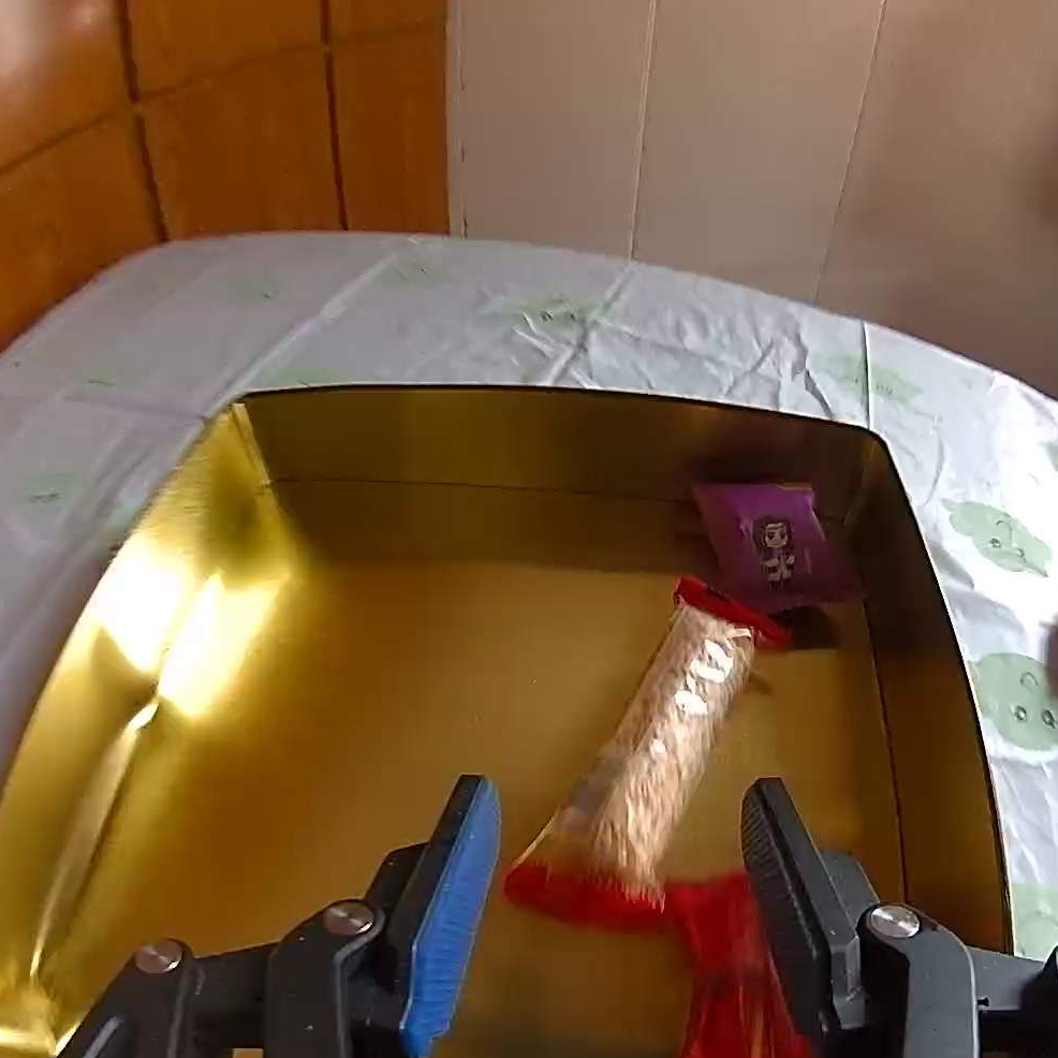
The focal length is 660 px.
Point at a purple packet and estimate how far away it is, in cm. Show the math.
Pixel: (774, 550)
Opposite edges: (759, 484), (793, 607)
Size in the image = √((793 − 759)² + (607 − 484)²) = 128 px
Actual size ≈ 4.7 cm
Depth = focal length × actual size ÷ size in the image = 660 × 4.7 ÷ 128 = 24.2 cm
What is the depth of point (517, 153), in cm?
109.0
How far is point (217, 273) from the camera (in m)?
0.423
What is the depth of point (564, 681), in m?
0.221
